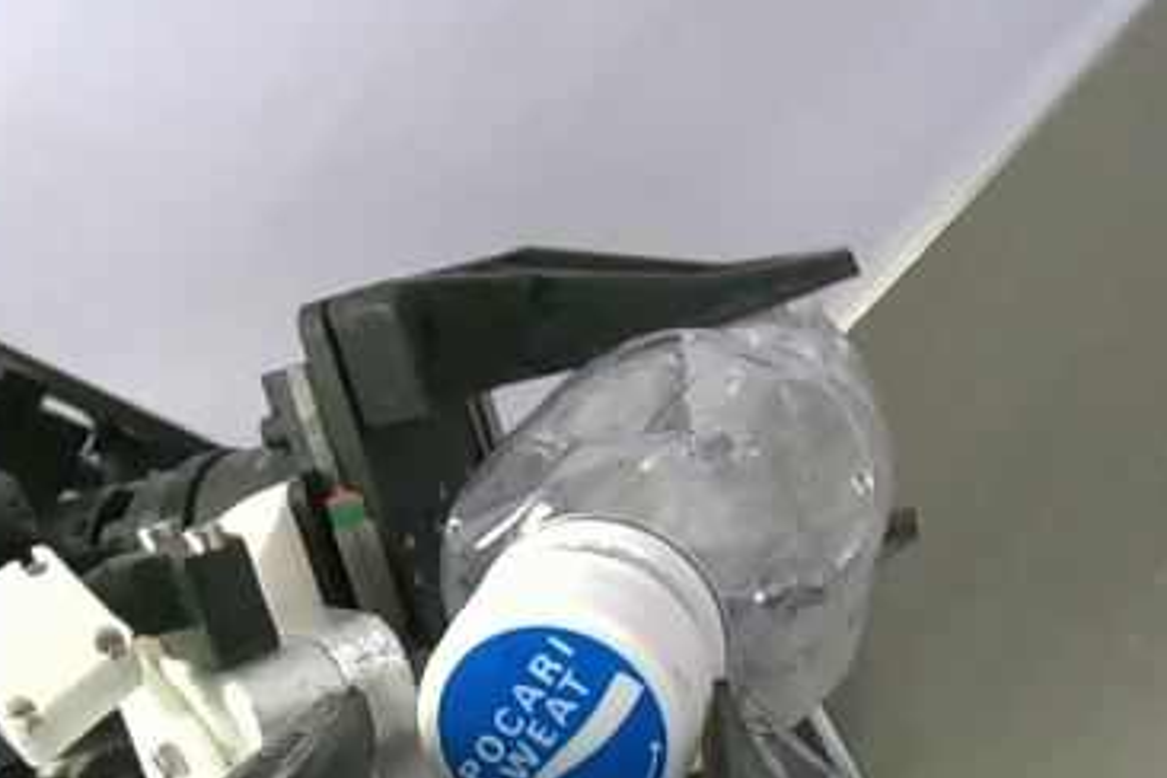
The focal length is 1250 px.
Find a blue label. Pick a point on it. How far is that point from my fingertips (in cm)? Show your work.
Where the fingertips would meet: pixel (535, 712), depth ≈ 14.9 cm
Blue label: pixel (556, 747), depth ≈ 12.9 cm
Forward = object depth - fingertip depth = 12.9 - 14.9 = -2.0 cm
Right of the fingertips ≈ 0.3 cm
Down from the fingertips ≈ 0.1 cm
Distance = sqrt(forward^2 + right^2 + down^2) = sqrt((-2.0)^2 + 0.3^2 + 0.1^2) = 2.0 cm
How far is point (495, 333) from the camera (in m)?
0.215
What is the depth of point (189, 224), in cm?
71.2
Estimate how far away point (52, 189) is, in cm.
67.9
